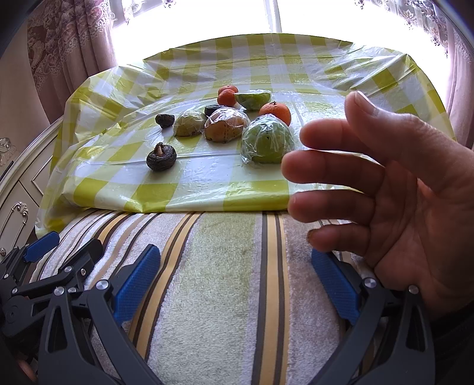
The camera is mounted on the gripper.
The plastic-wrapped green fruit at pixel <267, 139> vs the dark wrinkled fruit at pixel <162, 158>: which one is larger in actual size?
the plastic-wrapped green fruit
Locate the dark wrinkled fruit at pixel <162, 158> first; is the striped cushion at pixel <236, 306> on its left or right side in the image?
right
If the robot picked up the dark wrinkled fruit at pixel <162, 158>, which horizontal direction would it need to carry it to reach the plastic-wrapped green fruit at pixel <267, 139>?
right
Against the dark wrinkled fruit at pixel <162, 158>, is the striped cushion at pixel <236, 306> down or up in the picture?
down
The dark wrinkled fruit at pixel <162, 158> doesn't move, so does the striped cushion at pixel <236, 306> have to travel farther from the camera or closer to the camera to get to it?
farther
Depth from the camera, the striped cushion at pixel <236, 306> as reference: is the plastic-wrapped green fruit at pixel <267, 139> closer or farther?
farther
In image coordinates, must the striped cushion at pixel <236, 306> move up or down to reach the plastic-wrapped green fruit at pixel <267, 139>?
up
